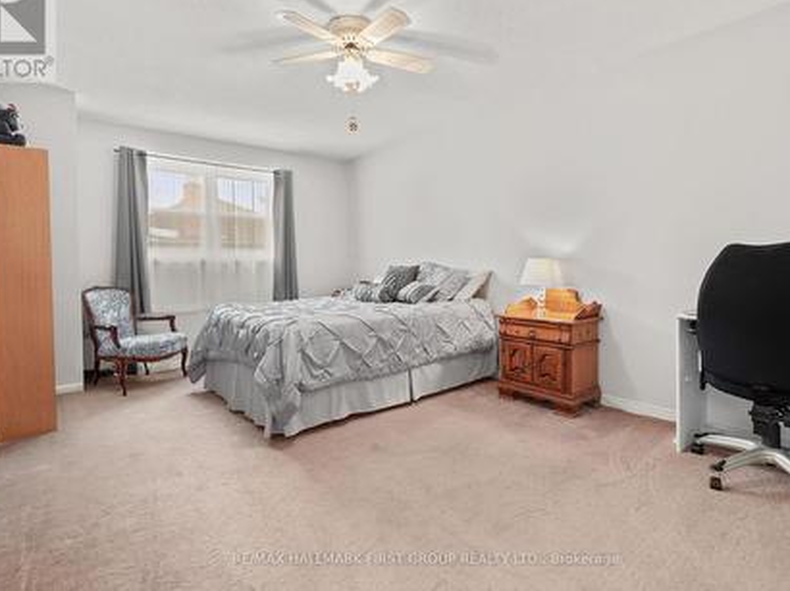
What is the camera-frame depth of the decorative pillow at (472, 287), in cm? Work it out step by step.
Opposite edges: (453, 299), (491, 271)
Real span across the view ≈ 45.3 cm
Apparent span = √((491 - 453)² + (299 - 271)²) = 47 px
Focal length ≈ 450 px
Depth = focal length × real span / apparent span = 450 × 45.3 / 47 = 433.7 cm
